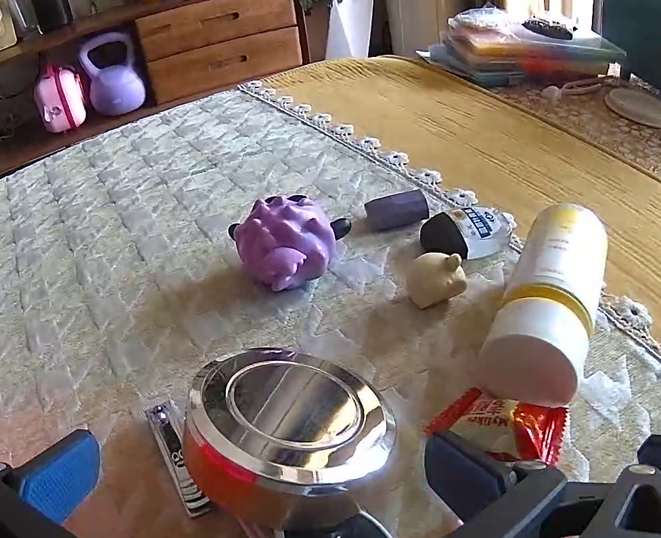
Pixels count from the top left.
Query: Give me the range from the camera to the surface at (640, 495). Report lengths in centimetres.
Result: The surface at (640, 495) sits about 7.6 cm away.
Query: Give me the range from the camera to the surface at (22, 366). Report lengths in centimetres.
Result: The surface at (22, 366) sits about 24.2 cm away.
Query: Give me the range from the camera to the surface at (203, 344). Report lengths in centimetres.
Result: The surface at (203, 344) sits about 24.7 cm away.
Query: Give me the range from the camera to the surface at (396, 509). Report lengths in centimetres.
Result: The surface at (396, 509) sits about 17.4 cm away.
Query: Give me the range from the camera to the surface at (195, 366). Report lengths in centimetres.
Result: The surface at (195, 366) sits about 23.6 cm away.
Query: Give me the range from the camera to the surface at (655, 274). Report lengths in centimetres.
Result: The surface at (655, 274) sits about 26.4 cm away.
